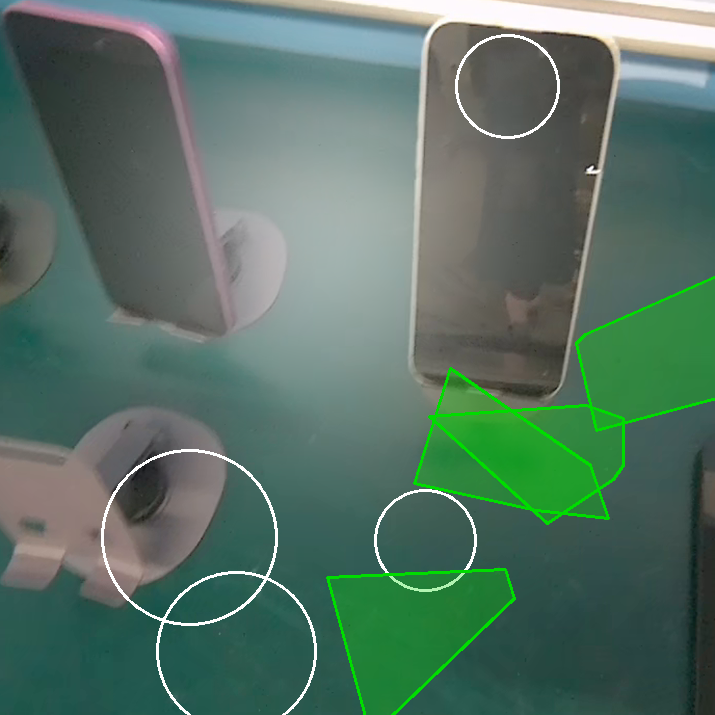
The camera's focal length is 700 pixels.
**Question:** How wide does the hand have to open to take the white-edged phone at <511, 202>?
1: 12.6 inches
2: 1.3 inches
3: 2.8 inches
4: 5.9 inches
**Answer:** 3: 2.8 inches

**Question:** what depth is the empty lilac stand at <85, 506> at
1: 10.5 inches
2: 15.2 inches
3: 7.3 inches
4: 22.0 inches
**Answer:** 1: 10.5 inches

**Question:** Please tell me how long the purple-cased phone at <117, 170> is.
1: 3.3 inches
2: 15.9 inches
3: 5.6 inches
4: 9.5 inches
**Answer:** 3: 5.6 inches

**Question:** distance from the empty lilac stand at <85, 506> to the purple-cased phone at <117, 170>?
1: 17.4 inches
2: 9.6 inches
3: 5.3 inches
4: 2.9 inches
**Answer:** 3: 5.3 inches

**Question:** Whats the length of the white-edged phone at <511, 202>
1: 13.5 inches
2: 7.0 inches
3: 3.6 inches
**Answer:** 2: 7.0 inches

